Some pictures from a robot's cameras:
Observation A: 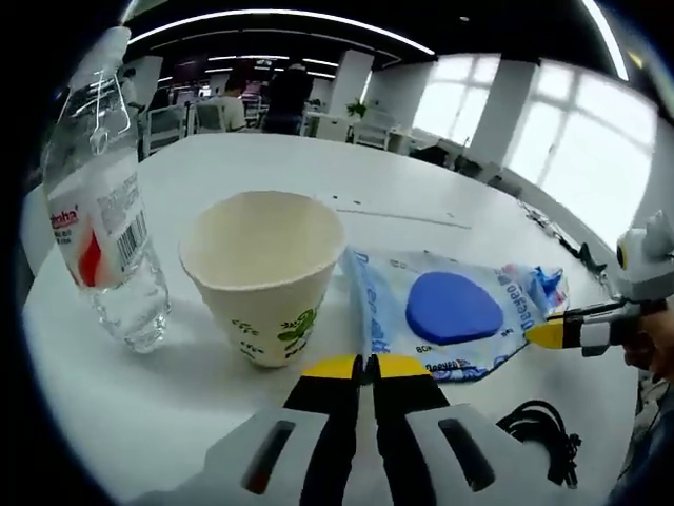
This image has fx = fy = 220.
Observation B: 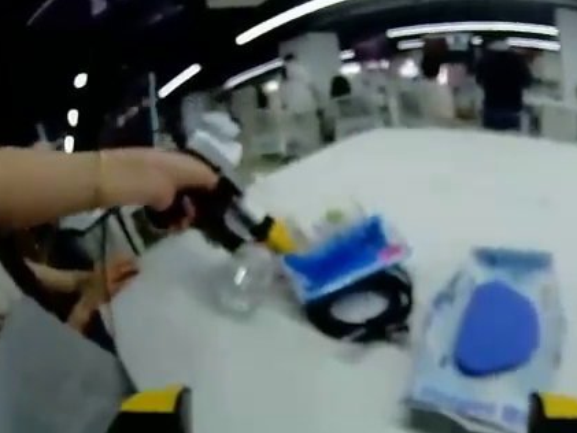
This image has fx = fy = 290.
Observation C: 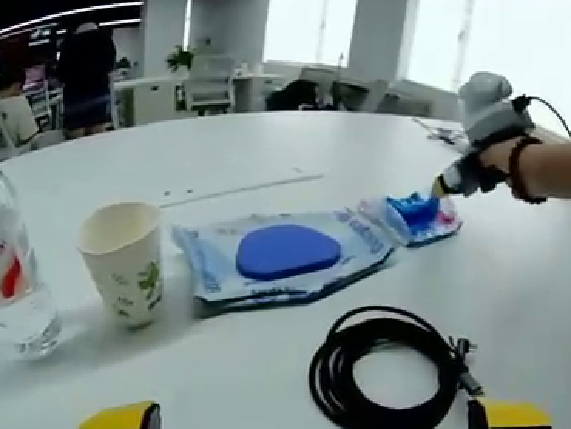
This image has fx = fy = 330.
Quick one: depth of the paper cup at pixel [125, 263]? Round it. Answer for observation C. 8 inches
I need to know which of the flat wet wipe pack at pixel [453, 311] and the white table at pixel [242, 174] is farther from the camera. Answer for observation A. The white table
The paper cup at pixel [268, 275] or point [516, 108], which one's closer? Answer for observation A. The paper cup at pixel [268, 275]
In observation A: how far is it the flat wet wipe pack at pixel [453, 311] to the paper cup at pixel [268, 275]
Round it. 6 inches
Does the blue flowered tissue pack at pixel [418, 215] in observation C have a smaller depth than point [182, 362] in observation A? No
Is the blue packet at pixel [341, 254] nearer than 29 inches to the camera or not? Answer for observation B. Yes
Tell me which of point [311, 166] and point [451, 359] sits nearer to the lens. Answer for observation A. Point [451, 359]
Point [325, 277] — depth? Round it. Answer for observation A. 3 inches
